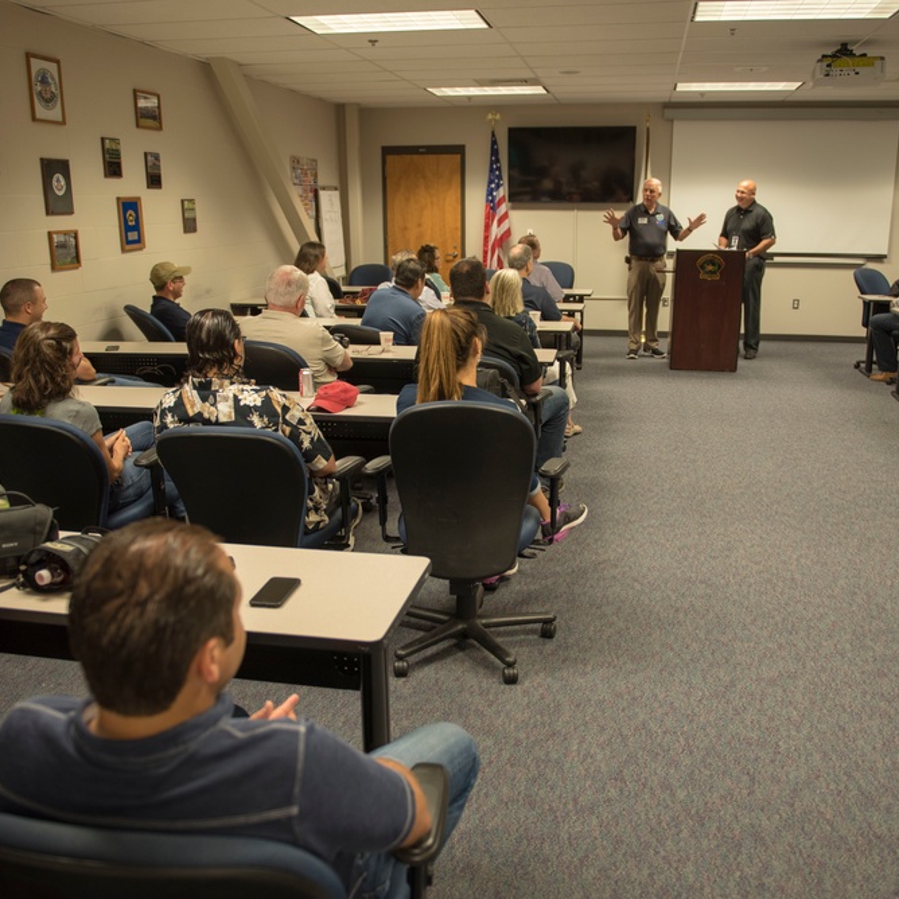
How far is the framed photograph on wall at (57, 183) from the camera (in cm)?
555.7
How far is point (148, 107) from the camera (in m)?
6.453
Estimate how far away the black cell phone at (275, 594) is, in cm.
180.6
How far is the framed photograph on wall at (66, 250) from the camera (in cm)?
566.4
